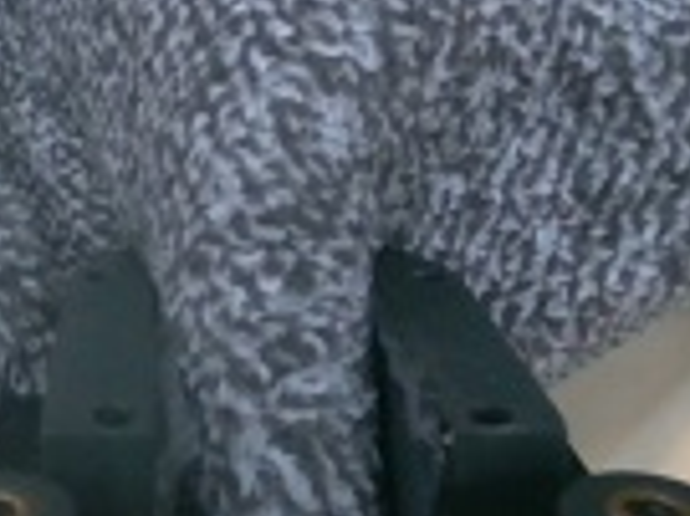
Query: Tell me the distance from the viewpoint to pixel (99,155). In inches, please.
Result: 4.0 inches
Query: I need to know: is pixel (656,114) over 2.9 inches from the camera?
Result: yes
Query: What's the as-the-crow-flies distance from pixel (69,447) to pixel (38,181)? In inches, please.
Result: 1.6 inches
